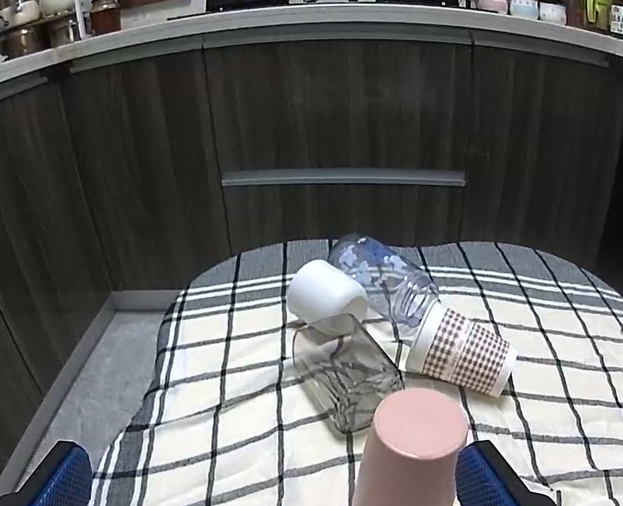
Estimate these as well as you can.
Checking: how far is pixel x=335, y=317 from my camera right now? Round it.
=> 46cm.
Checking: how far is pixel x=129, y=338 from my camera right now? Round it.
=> 126cm.
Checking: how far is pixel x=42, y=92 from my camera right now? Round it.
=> 93cm.
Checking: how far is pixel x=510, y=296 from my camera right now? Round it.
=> 54cm.
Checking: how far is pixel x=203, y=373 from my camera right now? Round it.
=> 44cm.
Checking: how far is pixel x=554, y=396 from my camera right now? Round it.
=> 40cm.
